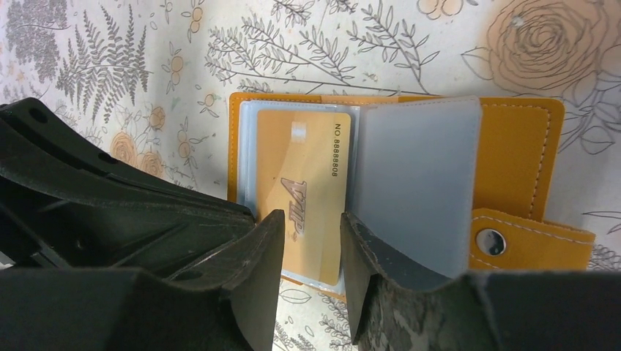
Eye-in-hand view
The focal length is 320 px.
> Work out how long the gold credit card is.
about 8.3 cm
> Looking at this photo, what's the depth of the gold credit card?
about 15.1 cm
